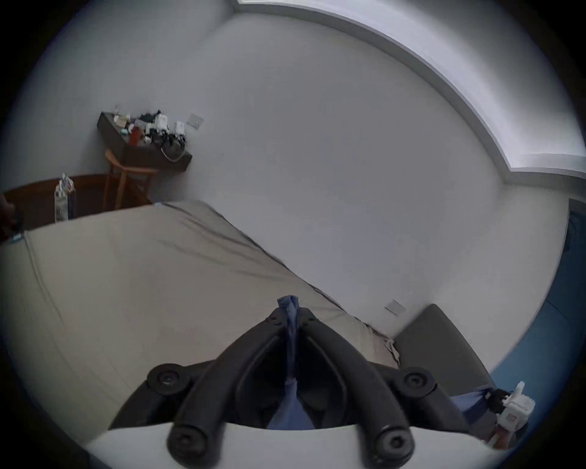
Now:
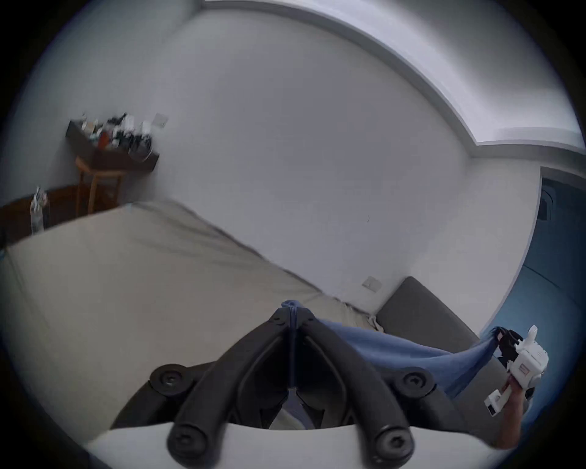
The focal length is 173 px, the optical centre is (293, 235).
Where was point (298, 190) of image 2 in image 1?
[332, 206]
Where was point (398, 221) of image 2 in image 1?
[429, 247]
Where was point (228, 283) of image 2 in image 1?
[252, 296]
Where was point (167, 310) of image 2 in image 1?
[188, 319]
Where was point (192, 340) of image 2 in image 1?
[211, 353]
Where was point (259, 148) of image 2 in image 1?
[295, 159]
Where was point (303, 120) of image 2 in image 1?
[342, 134]
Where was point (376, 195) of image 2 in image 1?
[410, 218]
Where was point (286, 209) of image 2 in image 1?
[318, 224]
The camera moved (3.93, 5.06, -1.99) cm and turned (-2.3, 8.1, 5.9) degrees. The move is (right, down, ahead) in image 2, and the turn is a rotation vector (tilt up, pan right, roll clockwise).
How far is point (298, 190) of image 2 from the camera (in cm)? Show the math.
In image 1: (332, 206)
Lens distortion: small
Corrected for the turn = (332, 206) rotated by (2.3, -8.1, -5.9) degrees = (304, 197)
Parallax in y = 197 - 190 = 7 px, too small to triangulate
Depth by eye ≈ 110.4 cm
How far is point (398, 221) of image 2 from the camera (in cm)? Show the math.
In image 1: (429, 247)
Lens distortion: too large to triangulate
Depth by eye ≈ 116.0 cm
